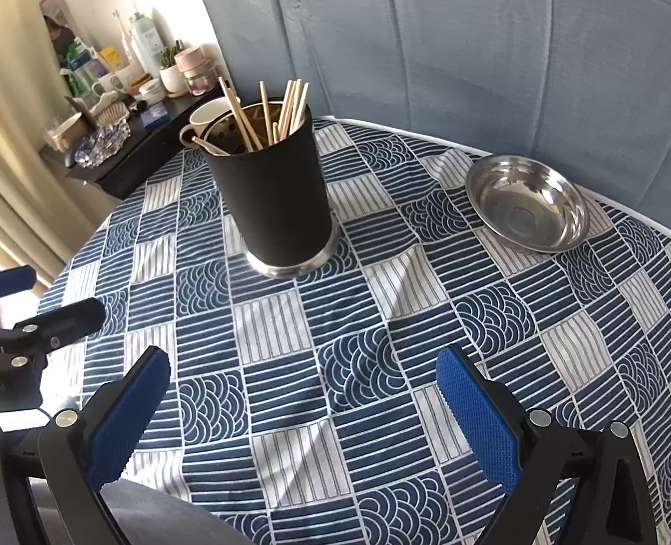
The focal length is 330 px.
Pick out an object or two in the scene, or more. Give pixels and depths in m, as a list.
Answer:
- empty steel dish (527, 201): 0.383 m
- grey padded backdrop (488, 5): 0.265 m
- black holder (273, 198): 0.287 m

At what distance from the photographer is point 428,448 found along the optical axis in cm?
25.1

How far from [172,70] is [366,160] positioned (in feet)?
1.551

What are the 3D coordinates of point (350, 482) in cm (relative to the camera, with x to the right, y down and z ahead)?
(1.7, 17.8, 24.1)

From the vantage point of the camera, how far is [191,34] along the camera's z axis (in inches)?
20.55

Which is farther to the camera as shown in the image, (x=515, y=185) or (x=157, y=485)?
(x=515, y=185)

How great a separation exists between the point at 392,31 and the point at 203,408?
1.683 feet

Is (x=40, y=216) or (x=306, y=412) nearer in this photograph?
(x=306, y=412)

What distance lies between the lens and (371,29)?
37.3 centimetres

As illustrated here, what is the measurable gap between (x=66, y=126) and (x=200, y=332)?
664 millimetres

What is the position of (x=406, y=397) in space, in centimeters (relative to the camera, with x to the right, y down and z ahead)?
(6.5, 11.1, 27.9)

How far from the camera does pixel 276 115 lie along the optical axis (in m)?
0.303

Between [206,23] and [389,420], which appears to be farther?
[206,23]

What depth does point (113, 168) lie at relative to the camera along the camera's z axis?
0.470 m

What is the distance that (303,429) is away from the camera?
0.894 feet

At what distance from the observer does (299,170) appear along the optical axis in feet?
0.919

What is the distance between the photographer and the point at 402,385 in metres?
0.286

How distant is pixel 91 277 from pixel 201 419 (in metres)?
0.306
